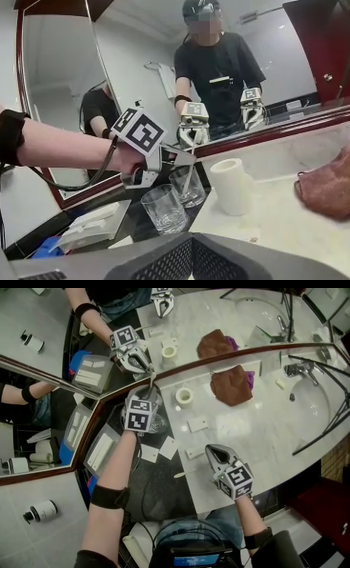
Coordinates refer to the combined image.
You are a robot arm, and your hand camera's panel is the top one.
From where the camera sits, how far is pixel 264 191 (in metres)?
0.28

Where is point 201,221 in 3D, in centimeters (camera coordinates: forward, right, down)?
(27.6, 5.5, 17.6)

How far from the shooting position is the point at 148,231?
0.31m

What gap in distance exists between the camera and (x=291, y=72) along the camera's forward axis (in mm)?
1698

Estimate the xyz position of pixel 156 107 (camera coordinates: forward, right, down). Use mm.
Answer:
(1210, -153, -276)

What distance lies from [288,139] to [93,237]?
1.841ft

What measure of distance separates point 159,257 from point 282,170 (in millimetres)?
355

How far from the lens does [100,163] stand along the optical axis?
0.810ft

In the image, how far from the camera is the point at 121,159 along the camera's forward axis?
0.893 feet

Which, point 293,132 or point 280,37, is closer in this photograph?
point 293,132

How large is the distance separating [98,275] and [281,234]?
24.2 cm

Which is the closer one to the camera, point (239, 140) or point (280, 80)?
point (239, 140)

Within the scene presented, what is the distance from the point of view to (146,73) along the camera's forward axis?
1.23 metres

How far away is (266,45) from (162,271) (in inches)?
104.85

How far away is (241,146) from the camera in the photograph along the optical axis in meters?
0.33

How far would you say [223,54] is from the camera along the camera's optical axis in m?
0.71

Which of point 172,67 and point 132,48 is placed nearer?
point 132,48
